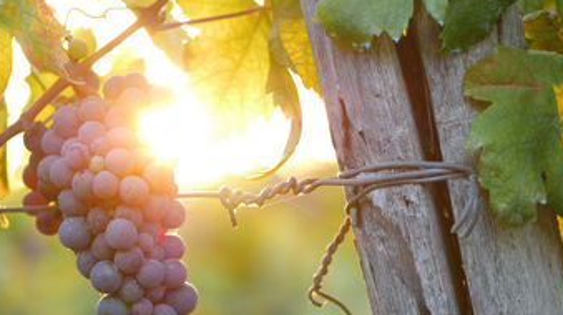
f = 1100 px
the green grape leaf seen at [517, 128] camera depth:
48.9 cm
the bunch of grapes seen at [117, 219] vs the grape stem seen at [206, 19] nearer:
the bunch of grapes
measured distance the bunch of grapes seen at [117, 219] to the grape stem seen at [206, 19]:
14.0 cm
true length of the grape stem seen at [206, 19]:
6.2 cm
